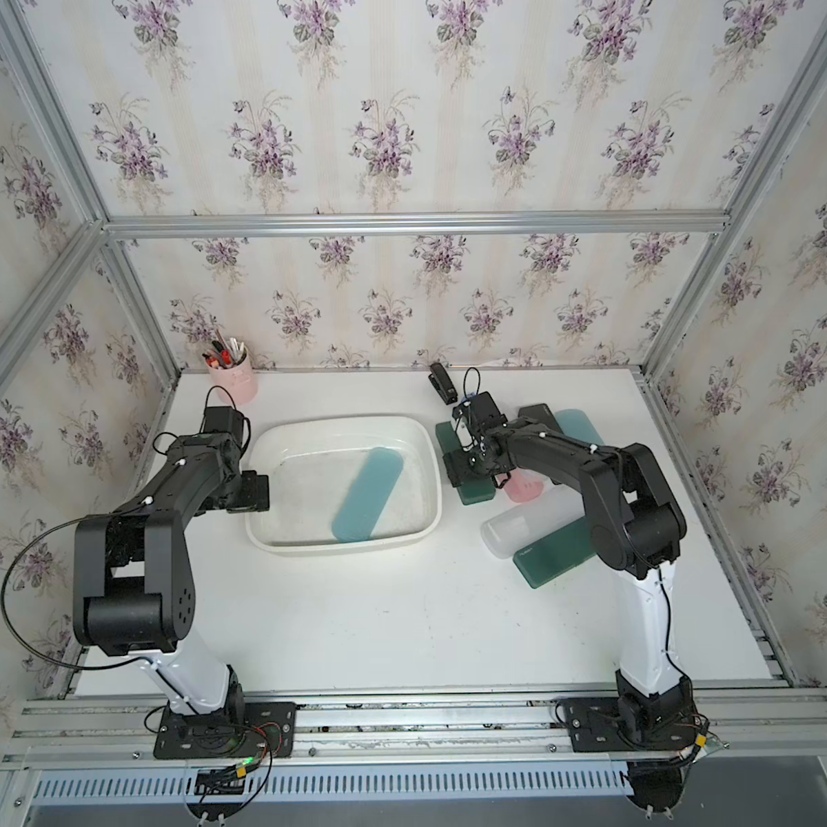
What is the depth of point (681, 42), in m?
0.78
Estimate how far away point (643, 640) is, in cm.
61.4
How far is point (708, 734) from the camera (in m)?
0.72
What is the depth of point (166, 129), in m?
0.85
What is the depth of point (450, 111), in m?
0.85
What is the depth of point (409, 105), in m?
0.84
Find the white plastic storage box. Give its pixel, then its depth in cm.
(313, 462), 106.0 cm
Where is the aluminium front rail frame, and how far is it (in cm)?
(770, 746), 74.2 cm
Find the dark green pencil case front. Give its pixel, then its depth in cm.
(542, 562), 90.9 cm
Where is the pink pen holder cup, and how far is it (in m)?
(240, 379), 1.099 m
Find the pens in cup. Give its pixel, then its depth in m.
(219, 358), 1.080 m
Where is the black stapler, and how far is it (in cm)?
(442, 382), 116.3 cm
